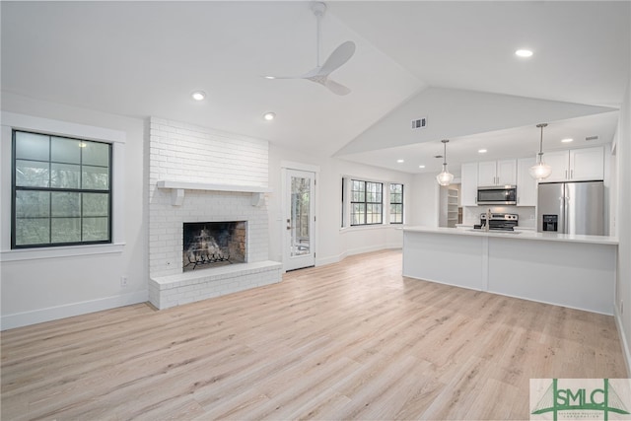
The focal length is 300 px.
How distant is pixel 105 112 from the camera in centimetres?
388

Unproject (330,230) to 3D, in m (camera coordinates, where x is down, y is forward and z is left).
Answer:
(0.46, 6.96, -0.36)

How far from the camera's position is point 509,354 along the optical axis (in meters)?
2.66

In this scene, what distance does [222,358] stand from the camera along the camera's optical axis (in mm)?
2613

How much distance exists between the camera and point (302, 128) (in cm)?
530

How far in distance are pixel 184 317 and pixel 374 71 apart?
4.04 meters

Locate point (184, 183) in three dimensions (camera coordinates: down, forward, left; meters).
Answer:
(-0.38, 4.22, 1.86)

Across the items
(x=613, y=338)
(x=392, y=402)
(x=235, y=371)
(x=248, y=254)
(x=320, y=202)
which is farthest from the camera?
(x=320, y=202)

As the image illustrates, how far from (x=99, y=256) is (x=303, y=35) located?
373cm

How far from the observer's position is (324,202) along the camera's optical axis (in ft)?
22.3

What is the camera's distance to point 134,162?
414 cm

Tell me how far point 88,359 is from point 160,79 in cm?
301

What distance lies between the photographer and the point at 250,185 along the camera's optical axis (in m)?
5.21

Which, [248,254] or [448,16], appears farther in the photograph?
[248,254]

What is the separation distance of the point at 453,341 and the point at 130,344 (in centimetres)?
315

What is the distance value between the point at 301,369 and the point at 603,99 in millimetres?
4148

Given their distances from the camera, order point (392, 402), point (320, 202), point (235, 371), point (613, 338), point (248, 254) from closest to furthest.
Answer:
point (392, 402), point (235, 371), point (613, 338), point (248, 254), point (320, 202)

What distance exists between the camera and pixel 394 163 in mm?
7504

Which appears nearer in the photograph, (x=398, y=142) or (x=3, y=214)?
(x=3, y=214)

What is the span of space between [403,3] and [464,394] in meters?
3.06

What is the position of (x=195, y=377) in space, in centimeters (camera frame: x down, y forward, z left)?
(130, 232, 94)

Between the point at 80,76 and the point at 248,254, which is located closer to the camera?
the point at 80,76

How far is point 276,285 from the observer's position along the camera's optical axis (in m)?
5.06
